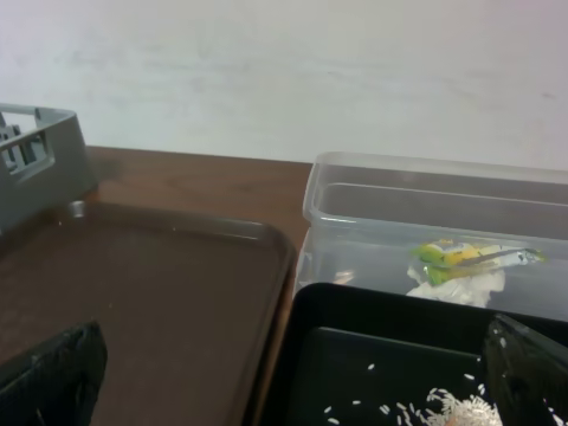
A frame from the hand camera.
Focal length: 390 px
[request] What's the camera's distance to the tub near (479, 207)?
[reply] Roughly 0.381 m
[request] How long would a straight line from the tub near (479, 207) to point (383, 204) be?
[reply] Roughly 0.094 m
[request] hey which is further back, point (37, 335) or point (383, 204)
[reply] Point (383, 204)
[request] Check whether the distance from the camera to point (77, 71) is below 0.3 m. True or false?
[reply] False
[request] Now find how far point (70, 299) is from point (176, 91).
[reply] Roughly 0.368 m
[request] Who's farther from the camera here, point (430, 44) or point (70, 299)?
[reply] Point (430, 44)
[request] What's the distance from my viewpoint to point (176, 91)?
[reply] Roughly 0.594 m
